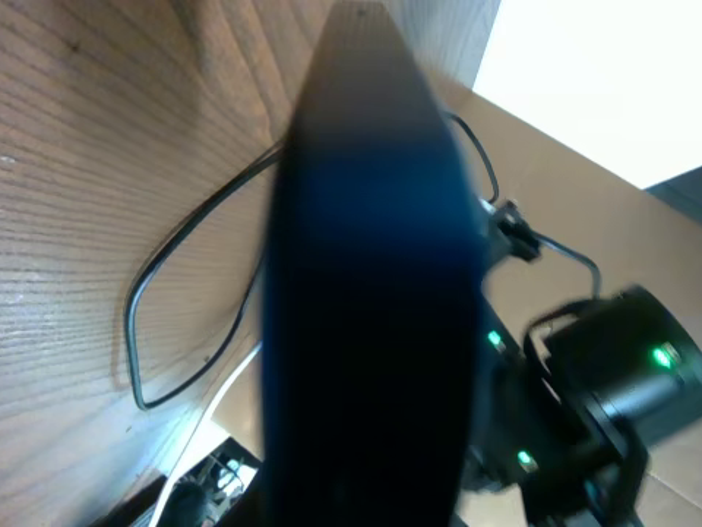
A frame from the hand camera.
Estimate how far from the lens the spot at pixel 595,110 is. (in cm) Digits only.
72.9

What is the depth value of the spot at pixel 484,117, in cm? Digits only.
90.6

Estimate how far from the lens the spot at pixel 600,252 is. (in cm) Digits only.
84.4

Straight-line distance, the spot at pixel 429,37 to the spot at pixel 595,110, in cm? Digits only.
42.5

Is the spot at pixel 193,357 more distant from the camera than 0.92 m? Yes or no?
No.

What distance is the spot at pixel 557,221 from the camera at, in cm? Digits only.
86.2

